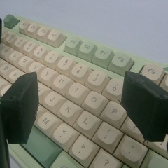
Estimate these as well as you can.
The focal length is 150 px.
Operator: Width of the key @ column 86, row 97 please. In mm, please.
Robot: 17 mm
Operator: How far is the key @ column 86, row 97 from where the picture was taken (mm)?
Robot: 133 mm
